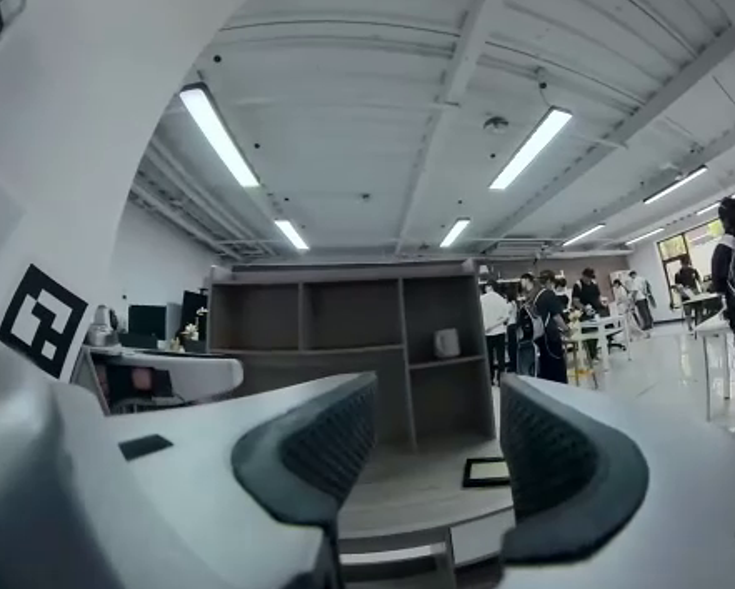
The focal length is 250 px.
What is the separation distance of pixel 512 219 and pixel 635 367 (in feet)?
10.161

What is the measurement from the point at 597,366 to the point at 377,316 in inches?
150.05

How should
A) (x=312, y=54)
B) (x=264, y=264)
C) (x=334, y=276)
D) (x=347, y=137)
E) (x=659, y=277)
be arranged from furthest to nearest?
(x=264, y=264), (x=659, y=277), (x=347, y=137), (x=312, y=54), (x=334, y=276)

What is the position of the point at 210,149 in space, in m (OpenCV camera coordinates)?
(-1.724, -1.407, 2.286)

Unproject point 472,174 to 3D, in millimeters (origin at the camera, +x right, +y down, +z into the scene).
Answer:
(1237, -1459, 2626)

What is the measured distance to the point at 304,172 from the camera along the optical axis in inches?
109.24

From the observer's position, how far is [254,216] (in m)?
3.831

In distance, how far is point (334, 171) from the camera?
2.727 meters

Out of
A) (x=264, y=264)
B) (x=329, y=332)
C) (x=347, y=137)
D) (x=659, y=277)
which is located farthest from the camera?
(x=264, y=264)

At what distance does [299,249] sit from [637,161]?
5.711m

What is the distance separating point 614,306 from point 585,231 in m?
1.454

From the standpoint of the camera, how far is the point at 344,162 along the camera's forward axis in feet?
8.441

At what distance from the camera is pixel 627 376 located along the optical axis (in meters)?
2.120

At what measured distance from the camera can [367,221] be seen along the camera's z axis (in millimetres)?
4035

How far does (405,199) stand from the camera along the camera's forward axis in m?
3.321

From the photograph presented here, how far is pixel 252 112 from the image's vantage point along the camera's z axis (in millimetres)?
1861

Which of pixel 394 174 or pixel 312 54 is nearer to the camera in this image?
pixel 312 54

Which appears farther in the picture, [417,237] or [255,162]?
[417,237]

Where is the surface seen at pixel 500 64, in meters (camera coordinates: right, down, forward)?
(0.878, -1.671, 1.173)

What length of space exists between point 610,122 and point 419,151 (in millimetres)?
2131

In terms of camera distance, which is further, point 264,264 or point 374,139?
point 264,264

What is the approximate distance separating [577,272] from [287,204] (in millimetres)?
5038

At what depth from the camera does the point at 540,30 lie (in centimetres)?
81.9
